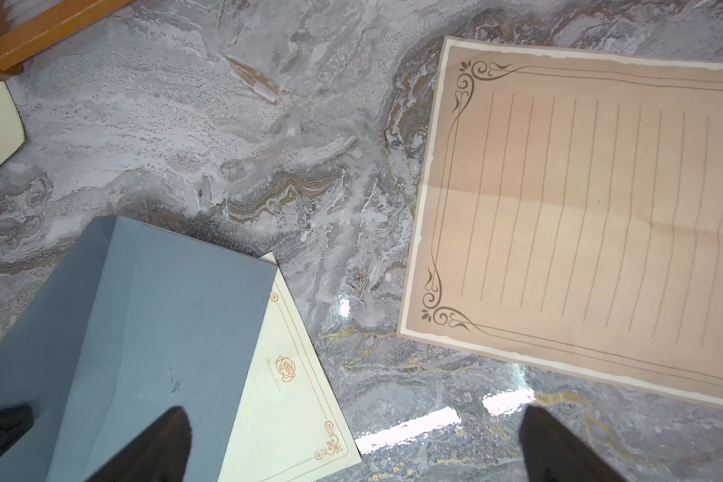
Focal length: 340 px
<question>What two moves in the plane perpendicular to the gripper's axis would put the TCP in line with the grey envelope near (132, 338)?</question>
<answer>Move the gripper 165mm left and 92mm down.</answer>
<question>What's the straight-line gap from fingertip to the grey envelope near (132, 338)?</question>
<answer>230mm away.</answer>
